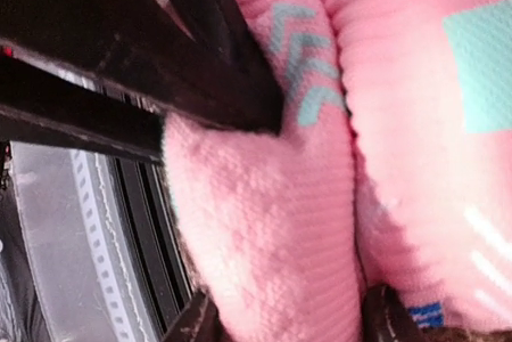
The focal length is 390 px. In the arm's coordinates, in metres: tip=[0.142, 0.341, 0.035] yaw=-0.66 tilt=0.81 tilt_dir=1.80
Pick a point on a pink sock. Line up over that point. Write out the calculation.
Pink sock: pixel (460, 64)
Going straight down, the gripper lands at: (296, 310)
Gap right in the image ~ 0.030 m
Gap up in the image ~ 0.051 m
Image right, in the arm's axes = (cos(yaw), sin(yaw)) = (cos(-0.66), sin(-0.66)) = (0.790, -0.613)
Image up, in the arm's axes = (-sin(yaw), cos(yaw)) = (0.613, 0.790)
Move = gap right * image right + gap up * image up = 0.030 * (0.790, -0.613) + 0.051 * (0.613, 0.790) = (0.055, 0.022) m
Target = tip + move = (0.142, 0.341) + (0.055, 0.022) = (0.197, 0.363) m
Distance to move = sqrt(0.055**2 + 0.022**2) = 0.059 m
Lined up already (within 0.02 m)? 0.059 >= 0.02, so no
